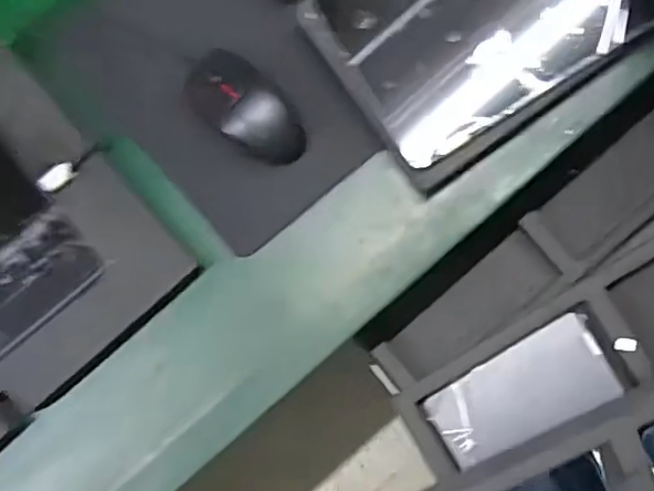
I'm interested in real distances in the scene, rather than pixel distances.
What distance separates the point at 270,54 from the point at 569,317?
0.361 meters

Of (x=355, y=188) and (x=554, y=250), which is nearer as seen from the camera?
(x=355, y=188)

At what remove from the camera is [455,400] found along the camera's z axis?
590mm

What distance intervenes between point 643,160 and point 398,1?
1.090 ft

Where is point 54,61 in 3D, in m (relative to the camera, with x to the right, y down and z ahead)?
(-0.226, -0.155, 0.615)

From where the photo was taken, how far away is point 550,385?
1.943 feet

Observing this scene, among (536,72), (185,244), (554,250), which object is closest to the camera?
(536,72)

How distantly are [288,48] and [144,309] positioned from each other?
0.844 ft

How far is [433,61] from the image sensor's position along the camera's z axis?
0.540 metres

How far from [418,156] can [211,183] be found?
18.0 cm

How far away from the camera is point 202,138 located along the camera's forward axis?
0.583 metres

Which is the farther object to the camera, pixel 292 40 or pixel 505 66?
pixel 292 40

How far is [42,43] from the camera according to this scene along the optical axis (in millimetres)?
620

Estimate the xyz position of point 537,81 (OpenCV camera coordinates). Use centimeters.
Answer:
(17.8, -13.6, 53.5)

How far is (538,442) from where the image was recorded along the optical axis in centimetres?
44.6

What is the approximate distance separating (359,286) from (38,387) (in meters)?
0.275

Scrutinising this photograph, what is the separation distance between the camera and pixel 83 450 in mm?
582

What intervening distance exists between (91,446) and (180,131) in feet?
0.914

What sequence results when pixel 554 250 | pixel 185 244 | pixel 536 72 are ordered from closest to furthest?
1. pixel 536 72
2. pixel 185 244
3. pixel 554 250

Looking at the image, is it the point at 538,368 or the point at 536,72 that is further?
the point at 538,368

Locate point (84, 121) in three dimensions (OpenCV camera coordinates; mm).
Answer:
(-198, -102, 598)

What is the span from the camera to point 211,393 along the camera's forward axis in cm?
58.6

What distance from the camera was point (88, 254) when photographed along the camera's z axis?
1.887 ft
